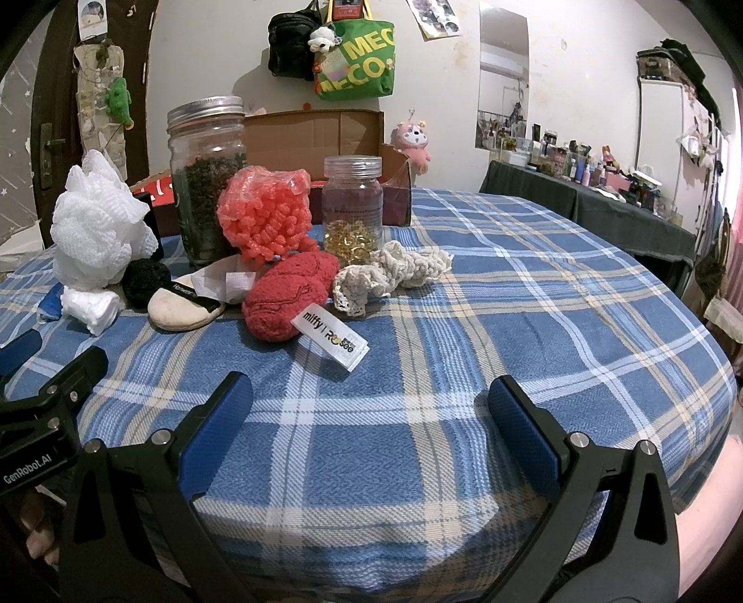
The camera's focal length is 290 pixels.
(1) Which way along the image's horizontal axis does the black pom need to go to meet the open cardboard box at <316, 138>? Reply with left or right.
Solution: right
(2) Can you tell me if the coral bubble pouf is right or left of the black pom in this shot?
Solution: right
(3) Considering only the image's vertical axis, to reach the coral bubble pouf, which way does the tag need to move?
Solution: up
